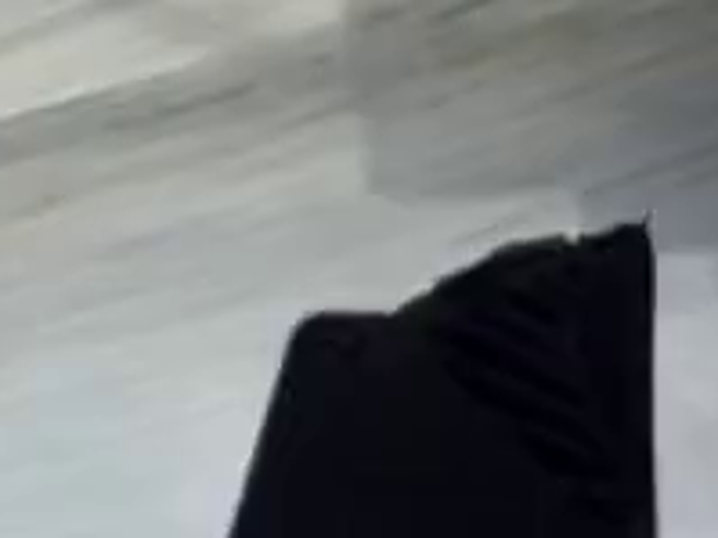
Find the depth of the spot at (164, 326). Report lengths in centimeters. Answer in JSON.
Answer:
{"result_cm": 25.7}
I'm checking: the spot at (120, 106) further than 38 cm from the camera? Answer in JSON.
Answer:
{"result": false}
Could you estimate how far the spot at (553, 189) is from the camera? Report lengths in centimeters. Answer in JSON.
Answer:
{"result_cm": 22.7}
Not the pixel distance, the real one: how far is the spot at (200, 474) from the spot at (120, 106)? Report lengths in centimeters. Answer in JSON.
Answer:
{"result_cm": 8.3}
